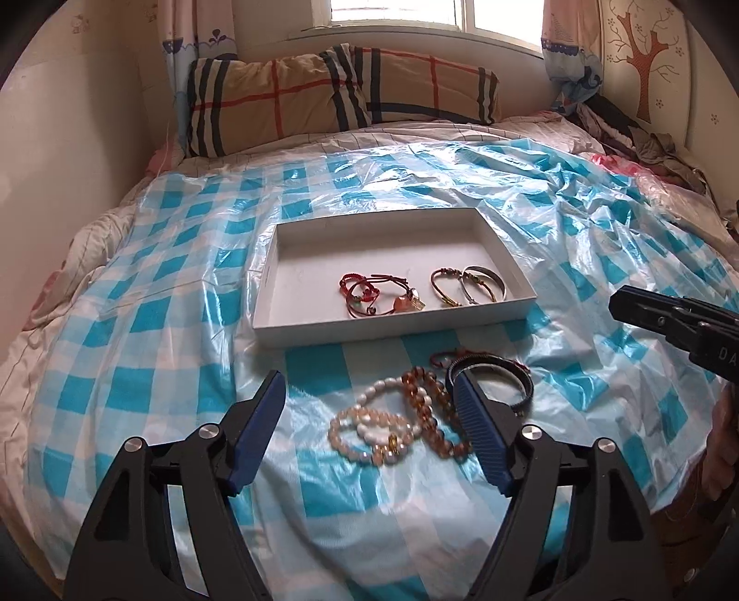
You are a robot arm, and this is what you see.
closer to camera (point [372, 281] vs the white box @ [520, 303]): the white box @ [520, 303]
closer to camera (the checked plastic sheet @ [139, 324] vs point [444, 427]): point [444, 427]
closer to camera (point [411, 313] vs point [474, 467]): point [474, 467]
closer to camera (point [305, 125] vs point [239, 343]): point [239, 343]
estimated depth of point [437, 242]: 378mm
Distance (the checked plastic sheet @ [139, 324], the white box @ [520, 303]): 447mm
Euclidean point [444, 427]–point [372, 281]: 179mm
